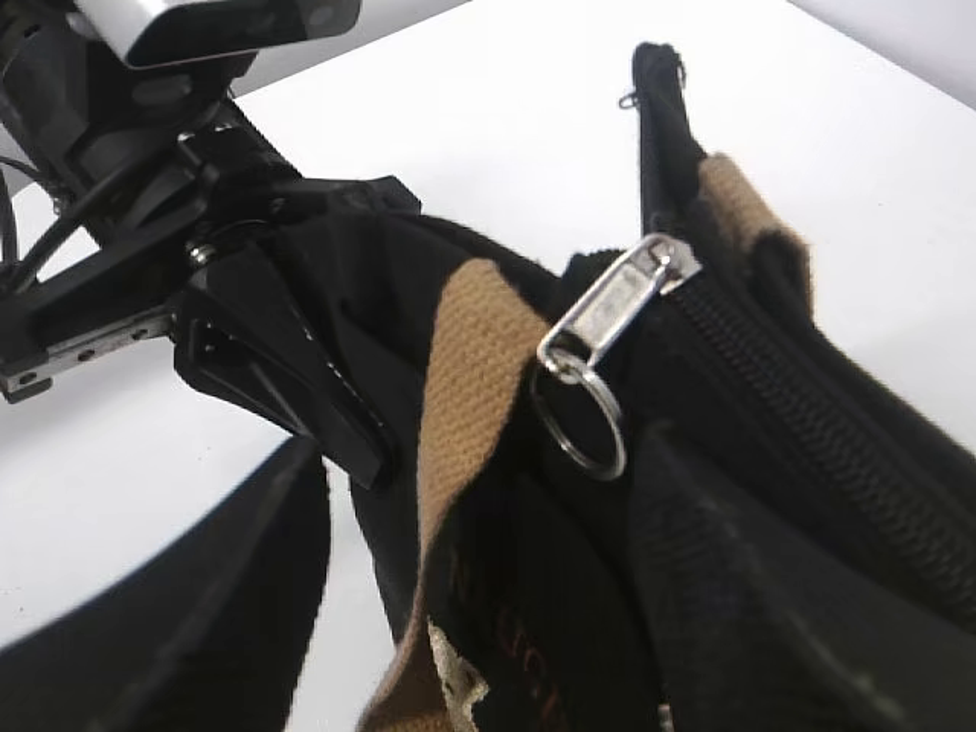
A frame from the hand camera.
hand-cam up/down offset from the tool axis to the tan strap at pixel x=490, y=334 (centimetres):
2.3 up
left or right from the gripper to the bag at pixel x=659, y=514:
right
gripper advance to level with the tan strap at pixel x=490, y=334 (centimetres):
1.3
